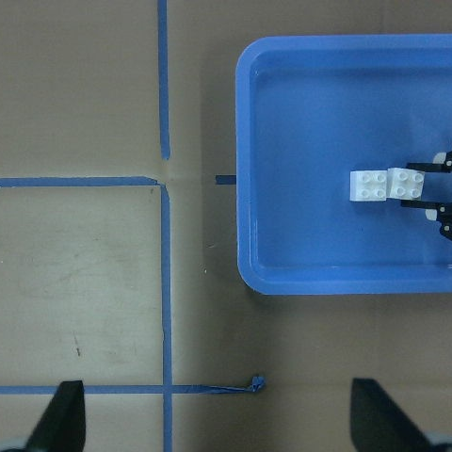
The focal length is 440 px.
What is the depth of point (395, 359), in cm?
49.8
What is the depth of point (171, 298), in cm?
49.7
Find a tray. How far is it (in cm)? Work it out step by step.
Location: (306, 140)
Opposite edges: (350, 36), (350, 294)
Size in pixels = 294 − 36 = 258 px
Physical size ≈ 26.5 cm
Distance from the camera = focal length × physical size / size in pixels = 440 × 26.5 / 258 = 45.2 cm
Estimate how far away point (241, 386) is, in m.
0.504
